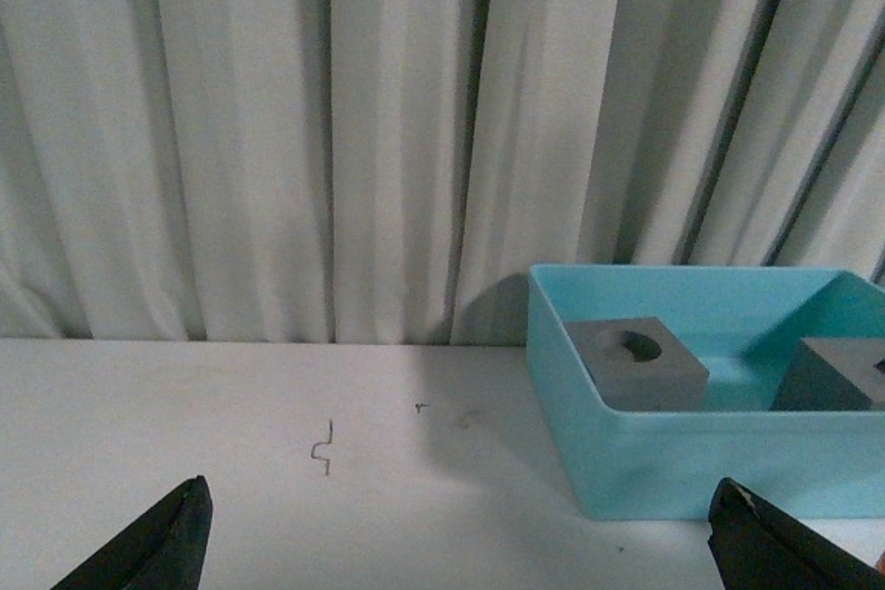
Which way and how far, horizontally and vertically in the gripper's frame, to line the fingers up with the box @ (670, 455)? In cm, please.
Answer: Shift 17.4 cm right and 18.8 cm down.
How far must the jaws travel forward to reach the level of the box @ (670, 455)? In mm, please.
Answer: Roughly 238 mm ahead of the tips.
